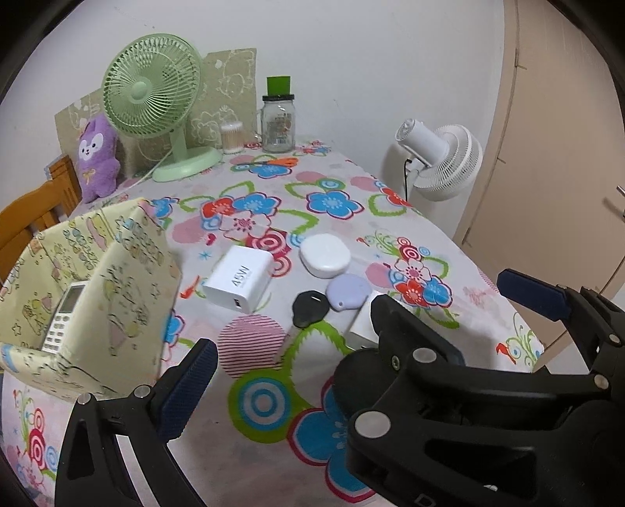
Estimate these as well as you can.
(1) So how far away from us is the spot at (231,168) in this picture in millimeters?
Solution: 434 millimeters
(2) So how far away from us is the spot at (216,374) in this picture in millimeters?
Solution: 159 millimeters
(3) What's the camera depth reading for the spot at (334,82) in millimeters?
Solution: 527 millimeters
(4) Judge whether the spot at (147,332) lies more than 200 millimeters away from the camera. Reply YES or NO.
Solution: NO
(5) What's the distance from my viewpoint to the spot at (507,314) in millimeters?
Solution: 202 millimeters
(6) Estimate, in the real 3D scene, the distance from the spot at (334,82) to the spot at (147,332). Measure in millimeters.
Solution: 727 millimeters
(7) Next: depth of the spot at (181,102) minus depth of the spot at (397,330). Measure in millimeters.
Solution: 207 millimeters
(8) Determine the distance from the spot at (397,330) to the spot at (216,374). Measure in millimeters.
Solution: 140 millimeters
